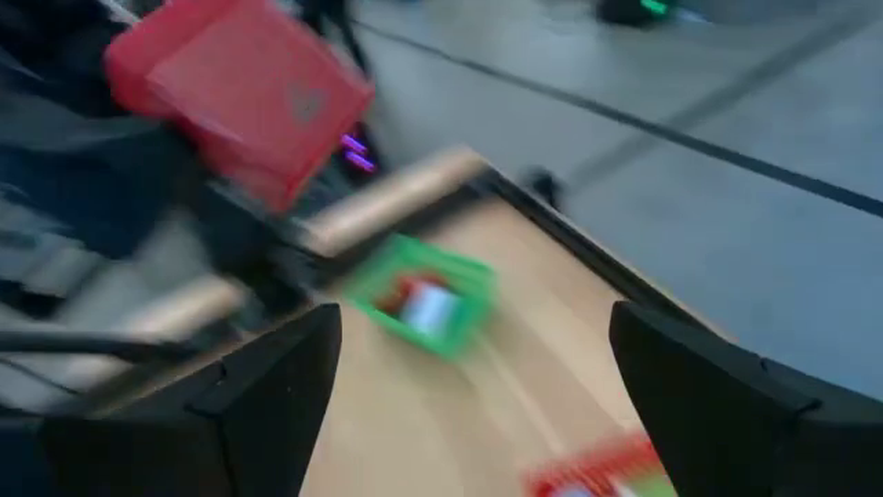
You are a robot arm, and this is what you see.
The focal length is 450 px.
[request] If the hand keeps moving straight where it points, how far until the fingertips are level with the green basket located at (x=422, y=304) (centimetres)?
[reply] 37.0
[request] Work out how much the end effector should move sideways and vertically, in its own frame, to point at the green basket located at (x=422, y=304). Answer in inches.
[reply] left by 1.3, down by 7.5
